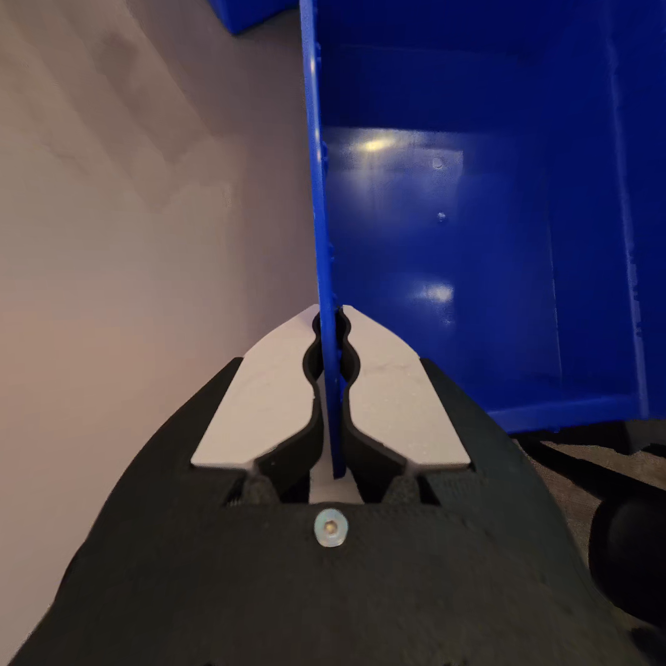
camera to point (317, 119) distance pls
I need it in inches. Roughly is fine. 4
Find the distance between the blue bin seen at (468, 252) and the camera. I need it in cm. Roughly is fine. 22
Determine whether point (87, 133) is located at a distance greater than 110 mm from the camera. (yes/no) Yes.
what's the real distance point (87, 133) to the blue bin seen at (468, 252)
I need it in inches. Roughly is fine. 11
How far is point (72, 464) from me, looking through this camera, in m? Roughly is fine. 0.18
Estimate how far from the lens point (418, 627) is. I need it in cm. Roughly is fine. 4
